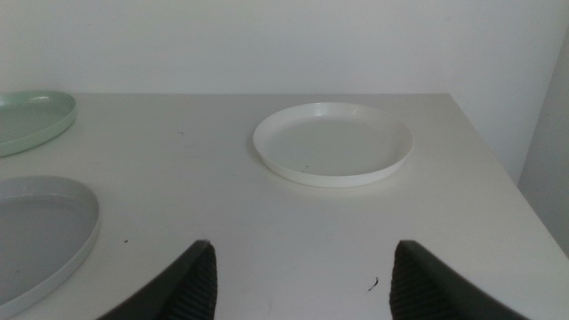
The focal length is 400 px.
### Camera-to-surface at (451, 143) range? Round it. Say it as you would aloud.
forty-nine centimetres

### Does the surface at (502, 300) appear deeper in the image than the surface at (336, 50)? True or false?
false

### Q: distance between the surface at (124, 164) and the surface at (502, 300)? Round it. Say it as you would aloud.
thirty-nine centimetres

